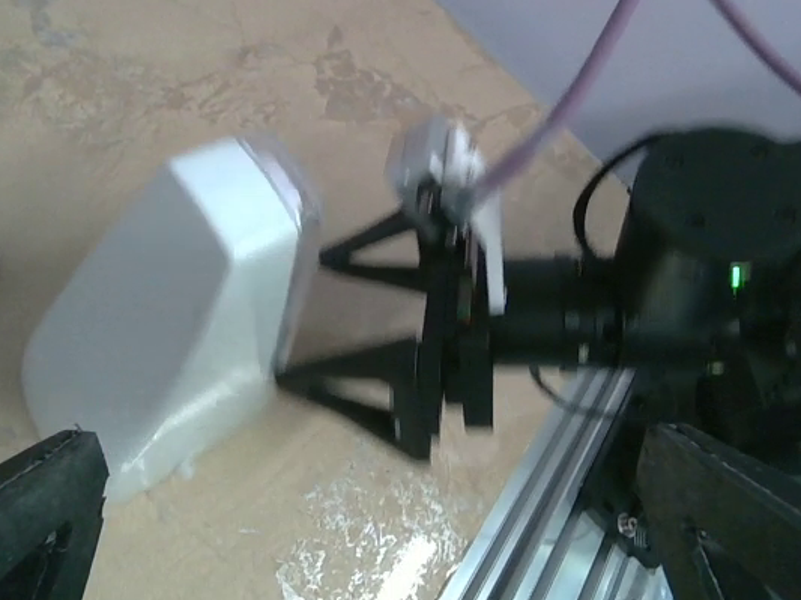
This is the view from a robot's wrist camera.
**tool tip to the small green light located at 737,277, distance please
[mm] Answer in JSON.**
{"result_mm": 152}

